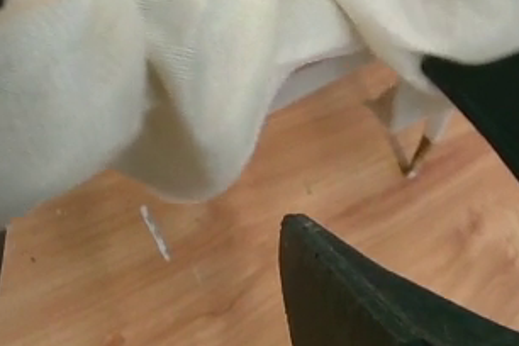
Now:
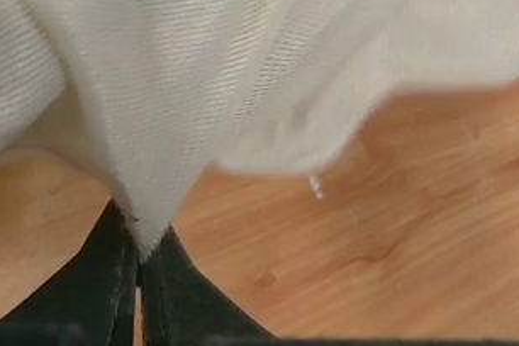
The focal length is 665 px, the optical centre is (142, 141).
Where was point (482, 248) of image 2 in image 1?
hidden
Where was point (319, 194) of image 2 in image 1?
[166, 255]
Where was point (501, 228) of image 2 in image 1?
hidden
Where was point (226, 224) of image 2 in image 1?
[77, 291]
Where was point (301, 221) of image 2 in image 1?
[149, 282]
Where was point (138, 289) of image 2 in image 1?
on the gripper
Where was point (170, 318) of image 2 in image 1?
on the gripper
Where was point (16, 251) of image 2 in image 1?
out of view
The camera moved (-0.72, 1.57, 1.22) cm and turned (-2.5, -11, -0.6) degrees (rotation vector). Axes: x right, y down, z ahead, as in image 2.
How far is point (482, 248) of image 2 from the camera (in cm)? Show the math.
In image 1: hidden, so can't triangulate
Depth by eye ~ 30.9 cm
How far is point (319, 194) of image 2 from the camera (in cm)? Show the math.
In image 1: (166, 255)
Lens distortion: small
With the camera's turn undone = (166, 255) rotated by (2.5, 11, 0.6) degrees = (295, 229)
Parallax in y = 229 - 194 = 35 px
Pixels from centre = 229 - 141 = 88 px
Depth = (focal length * move down - pixels from centre * move ahead) / parallax = (665 * 1.57 - 88 * 1.22) / 35 = (1044.05 - 107.36) / 35 = 936.69 / 35 = 26.8 cm
